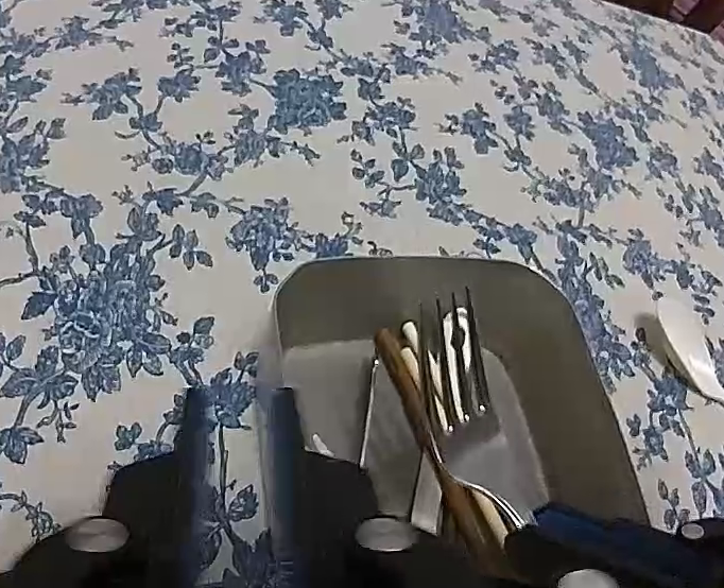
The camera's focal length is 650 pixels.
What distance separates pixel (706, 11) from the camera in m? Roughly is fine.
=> 0.80 meters
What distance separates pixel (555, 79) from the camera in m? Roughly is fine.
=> 0.50 meters
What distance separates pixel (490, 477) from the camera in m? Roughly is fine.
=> 0.26 meters
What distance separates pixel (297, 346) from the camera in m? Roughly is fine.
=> 0.27 meters
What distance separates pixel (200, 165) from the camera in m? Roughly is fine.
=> 0.33 meters
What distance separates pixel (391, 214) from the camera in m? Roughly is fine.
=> 0.34 meters
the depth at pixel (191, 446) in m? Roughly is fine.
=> 0.11 meters
